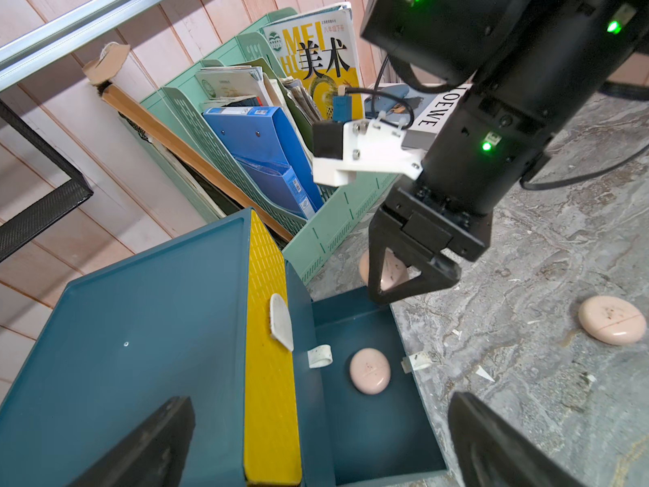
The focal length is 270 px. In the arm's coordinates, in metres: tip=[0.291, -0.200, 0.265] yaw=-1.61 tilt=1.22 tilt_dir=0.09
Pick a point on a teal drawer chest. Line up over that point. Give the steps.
Teal drawer chest: pixel (140, 337)
Where the gripper would land: (404, 467)
Error right in the picture ≈ -0.145 m
Error up in the picture ≈ 0.058 m
Picture right, in the arm's axes = (cos(yaw), sin(yaw)) = (cos(-1.61), sin(-1.61)) = (-0.039, -0.999)
Picture up, in the arm's axes = (-sin(yaw), cos(yaw)) = (0.999, -0.039)
Move = error right × picture right + error up × picture up = -0.145 × (-0.039, -0.999) + 0.058 × (0.999, -0.039) = (0.064, 0.143) m
Target = tip + move = (0.291, -0.200) + (0.064, 0.143) = (0.355, -0.057) m
Length of the move = √(0.064² + 0.143²) = 0.157 m
Lined up already (within 0.02 m)? 0.157 ≥ 0.02, so no
